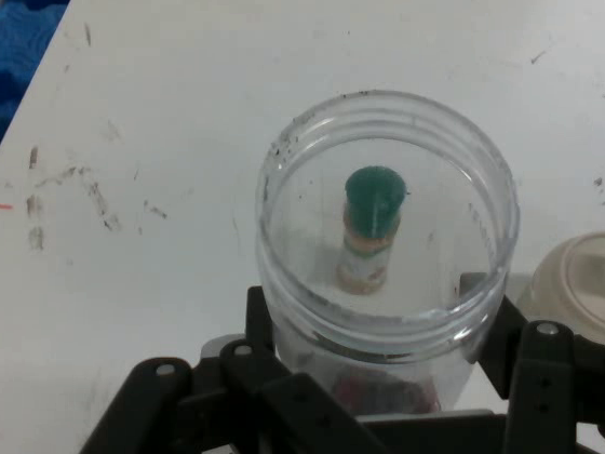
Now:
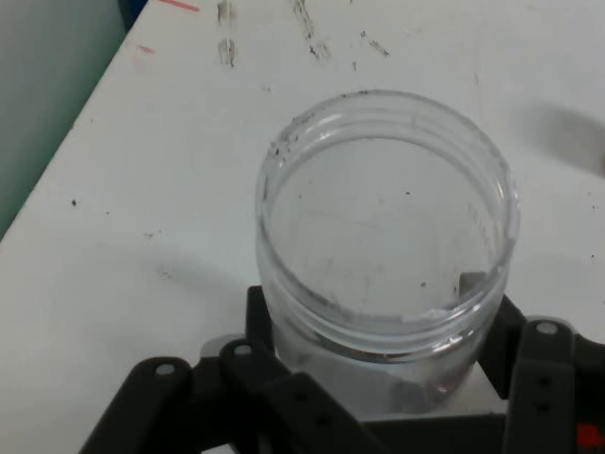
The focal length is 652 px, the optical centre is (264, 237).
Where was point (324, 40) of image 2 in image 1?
[115, 213]
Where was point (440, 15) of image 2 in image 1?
[204, 178]
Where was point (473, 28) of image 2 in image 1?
[230, 184]
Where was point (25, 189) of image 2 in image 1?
out of view
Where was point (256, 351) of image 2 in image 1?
on the gripper
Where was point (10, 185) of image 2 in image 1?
out of view
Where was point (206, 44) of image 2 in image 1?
[20, 235]
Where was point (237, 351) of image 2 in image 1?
on the gripper
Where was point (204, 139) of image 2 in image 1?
[22, 315]
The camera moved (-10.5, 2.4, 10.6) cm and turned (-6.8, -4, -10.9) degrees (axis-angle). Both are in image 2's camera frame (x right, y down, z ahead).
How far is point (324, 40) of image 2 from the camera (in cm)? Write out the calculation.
Match in image 1: (115, 213)
Lens distortion: small
With the camera's turn undone = (115, 213) rotated by (6.8, 4, 10.9) degrees = (175, 112)
Shift in x = 175 - 324 = -149 px
Pixels from centre = 175 - 264 = -89 px
Depth = (focal length * move right - pixels from centre * move ahead) / shift = (652 * (-10.5) - (-89) * 10.6) / (-149) = (-6846 - (-943.4)) / (-149) = -5902.6 / (-149) = 39.6 cm
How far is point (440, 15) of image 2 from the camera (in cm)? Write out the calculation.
Match in image 1: (204, 178)
Lens distortion: small
With the camera's turn undone = (204, 178) rotated by (6.8, 4, 10.9) degrees = (269, 93)
Shift in x = 269 - 440 = -171 px
Pixels from centre = 269 - 264 = 5 px
Depth = (focal length * move right - pixels from centre * move ahead) / shift = (652 * (-10.5) - 5 * 10.6) / (-171) = (-6846 - 53) / (-171) = -6899 / (-171) = 40.3 cm
